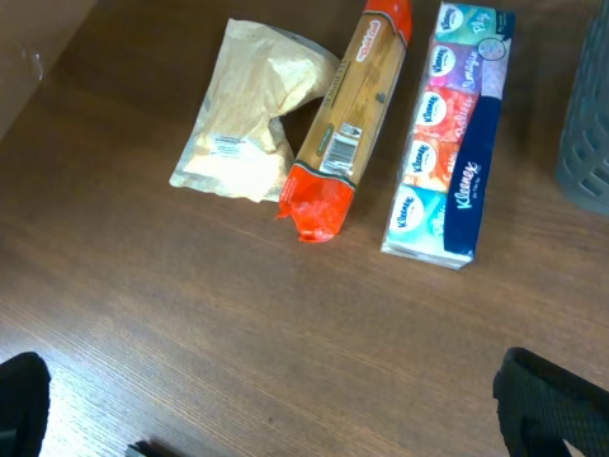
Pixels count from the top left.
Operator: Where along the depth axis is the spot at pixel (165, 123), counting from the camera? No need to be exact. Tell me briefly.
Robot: I'd estimate 49 cm.
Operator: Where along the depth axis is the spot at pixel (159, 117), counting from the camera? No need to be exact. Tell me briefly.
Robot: I'd estimate 49 cm.
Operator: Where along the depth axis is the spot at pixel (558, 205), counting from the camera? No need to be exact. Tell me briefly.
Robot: I'd estimate 40 cm.
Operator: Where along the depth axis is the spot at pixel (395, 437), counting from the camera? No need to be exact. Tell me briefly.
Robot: I'd estimate 35 cm.
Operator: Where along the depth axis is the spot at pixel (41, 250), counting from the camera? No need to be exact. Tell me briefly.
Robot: I'd estimate 45 cm.
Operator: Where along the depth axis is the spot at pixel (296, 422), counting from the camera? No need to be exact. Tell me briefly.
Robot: I'd estimate 36 cm.
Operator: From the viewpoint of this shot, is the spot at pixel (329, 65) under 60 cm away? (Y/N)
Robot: Y.
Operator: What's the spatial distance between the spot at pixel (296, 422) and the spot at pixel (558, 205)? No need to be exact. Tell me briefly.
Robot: The distance is about 32 cm.
